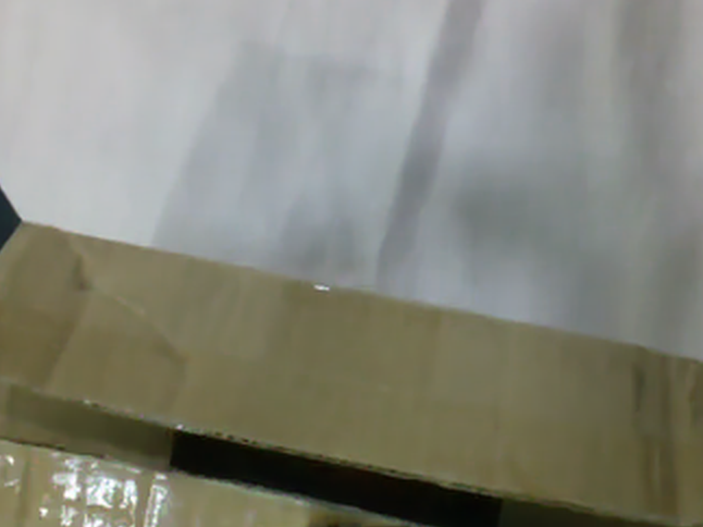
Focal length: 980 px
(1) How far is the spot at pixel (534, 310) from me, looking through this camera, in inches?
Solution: Estimated at 16.2 in.
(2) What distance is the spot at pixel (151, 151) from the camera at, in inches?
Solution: I'd estimate 16.6 in.
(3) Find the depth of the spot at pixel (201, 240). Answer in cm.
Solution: 42.0 cm from the camera.
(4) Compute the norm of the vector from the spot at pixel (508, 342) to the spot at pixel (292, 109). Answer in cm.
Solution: I get 18.5 cm.
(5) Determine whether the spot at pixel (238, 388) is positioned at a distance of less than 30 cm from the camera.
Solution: Yes.
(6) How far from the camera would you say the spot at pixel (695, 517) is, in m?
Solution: The depth is 0.241 m.
